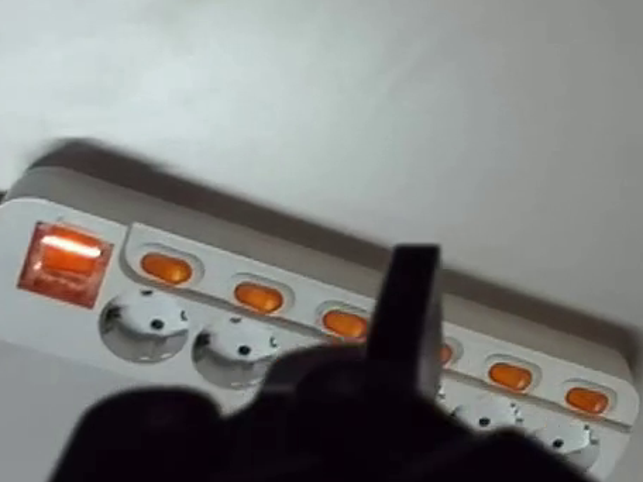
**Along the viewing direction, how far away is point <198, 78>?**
48 cm.

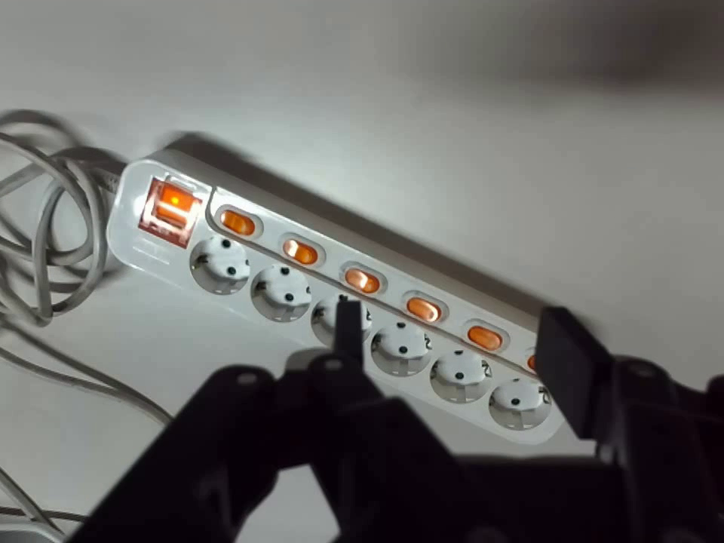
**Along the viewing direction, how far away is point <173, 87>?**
34 cm.

